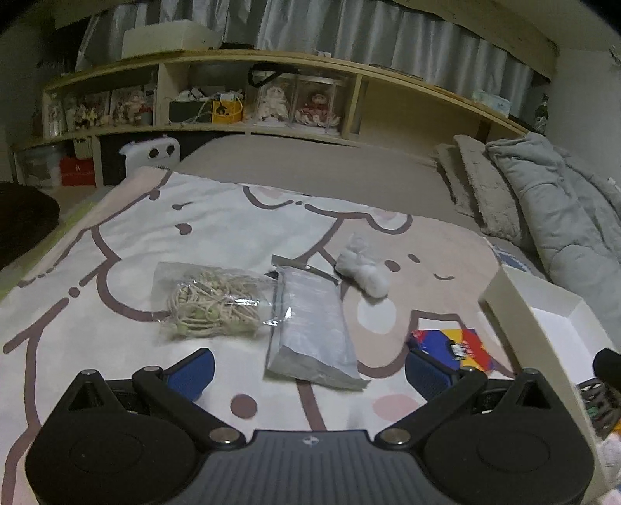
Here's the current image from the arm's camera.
Depth comparison of pixel (91, 361) and pixel (352, 263): the farther is pixel (352, 263).
The depth of pixel (194, 161) is 60 cm.
The estimated depth of pixel (377, 387) from the camera is 23 cm.
The 3D distance between pixel (268, 292) and pixel (352, 263) comes to 11 cm.
Relative to the camera, pixel (268, 292) sits at a depth of 26 cm.
In camera coordinates, pixel (437, 329) has a depth of 30 cm.
